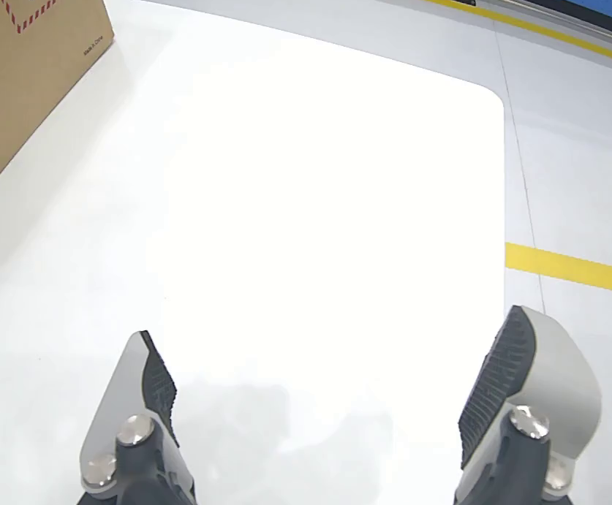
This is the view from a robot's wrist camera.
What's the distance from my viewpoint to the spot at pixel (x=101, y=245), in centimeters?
28.0

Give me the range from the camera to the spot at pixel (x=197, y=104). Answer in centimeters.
36.8

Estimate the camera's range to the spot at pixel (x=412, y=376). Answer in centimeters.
23.8

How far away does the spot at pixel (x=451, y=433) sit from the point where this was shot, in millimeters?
219

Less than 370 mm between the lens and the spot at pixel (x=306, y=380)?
Yep.

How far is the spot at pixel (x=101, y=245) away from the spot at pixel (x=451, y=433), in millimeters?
287

